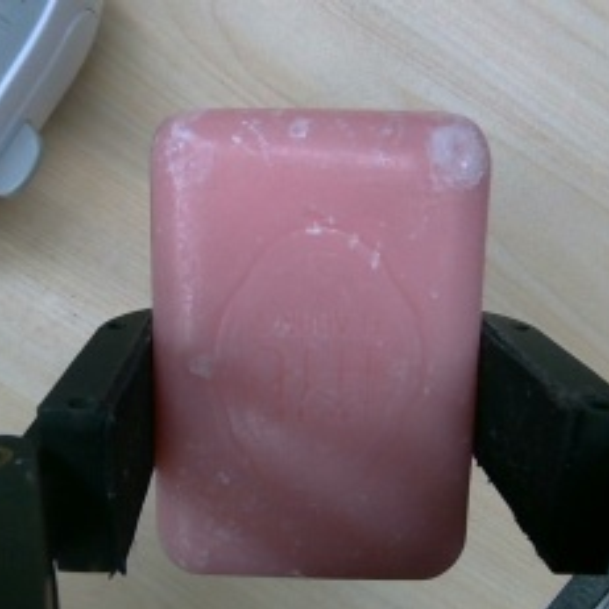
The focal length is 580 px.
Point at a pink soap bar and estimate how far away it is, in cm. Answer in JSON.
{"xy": [315, 346], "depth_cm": 8.4}
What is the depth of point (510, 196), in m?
0.18
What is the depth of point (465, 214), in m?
0.08
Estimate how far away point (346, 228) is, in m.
0.08
